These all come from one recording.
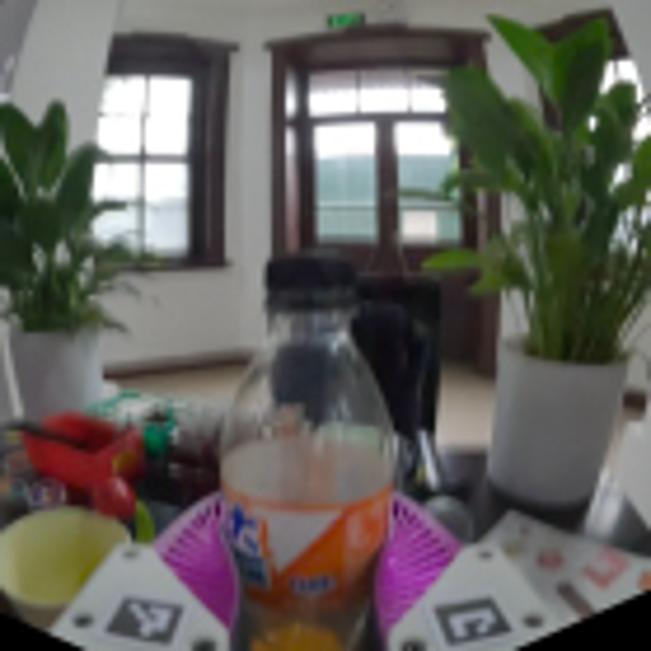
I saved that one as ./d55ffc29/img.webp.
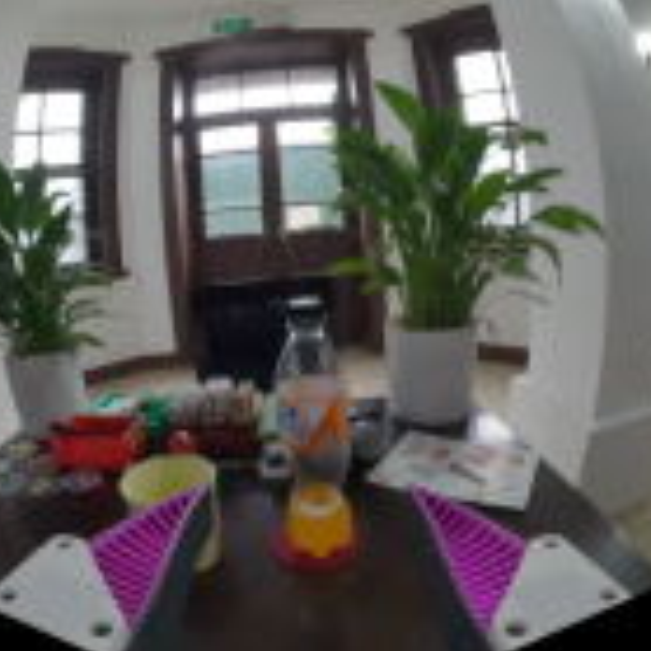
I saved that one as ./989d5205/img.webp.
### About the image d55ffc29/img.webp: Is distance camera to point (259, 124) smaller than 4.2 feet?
No

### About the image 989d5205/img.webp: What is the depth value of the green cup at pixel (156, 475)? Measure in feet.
1.2

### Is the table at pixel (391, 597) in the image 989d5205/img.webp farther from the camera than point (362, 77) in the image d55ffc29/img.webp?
No

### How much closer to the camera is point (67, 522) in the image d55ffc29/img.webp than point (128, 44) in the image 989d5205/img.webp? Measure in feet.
8.0

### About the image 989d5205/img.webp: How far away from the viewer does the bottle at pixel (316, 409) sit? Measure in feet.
1.1

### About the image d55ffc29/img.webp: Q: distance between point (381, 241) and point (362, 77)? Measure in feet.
4.9

